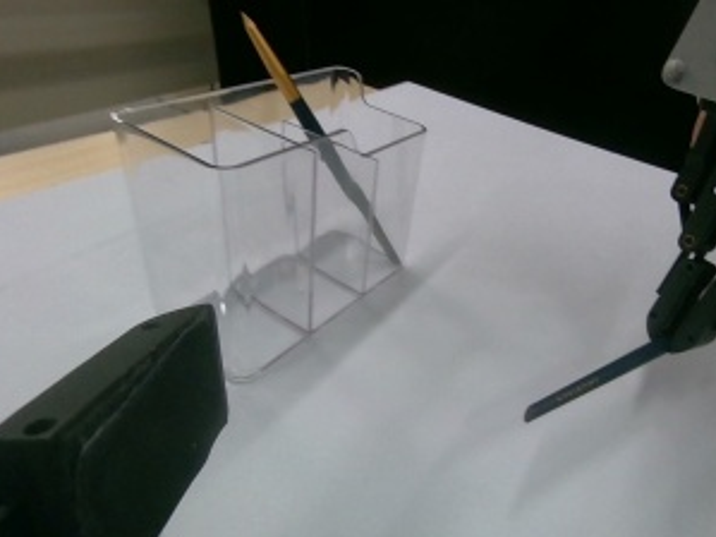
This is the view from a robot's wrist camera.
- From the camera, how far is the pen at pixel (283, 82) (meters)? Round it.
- 0.24 meters
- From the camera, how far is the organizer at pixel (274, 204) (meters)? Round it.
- 0.19 meters
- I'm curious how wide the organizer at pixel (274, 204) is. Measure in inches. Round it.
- 5 inches
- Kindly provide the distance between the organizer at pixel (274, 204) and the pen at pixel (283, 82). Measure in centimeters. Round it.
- 8 centimeters
